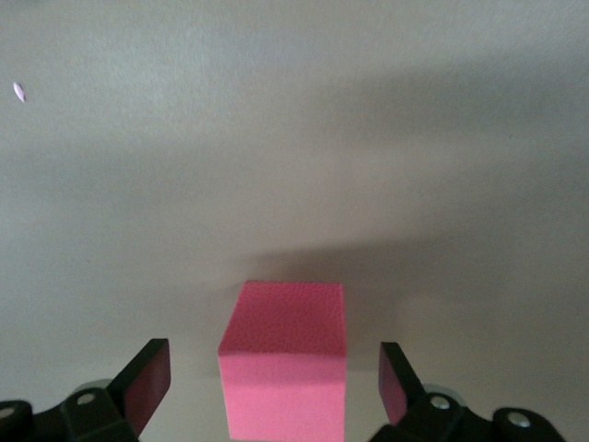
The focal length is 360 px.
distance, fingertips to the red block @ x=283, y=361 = 0.004 metres
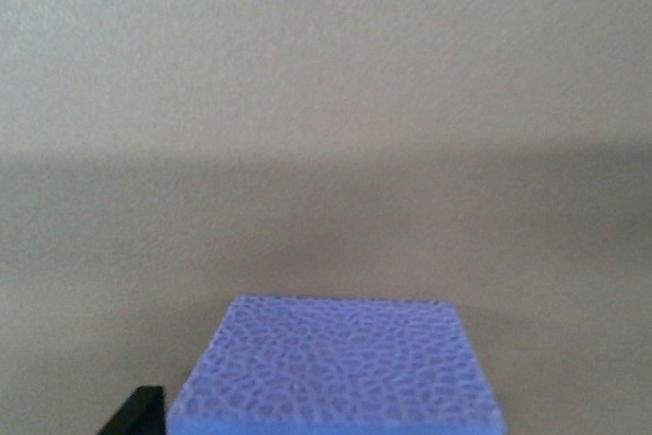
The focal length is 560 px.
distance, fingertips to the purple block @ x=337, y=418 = 0.075 metres
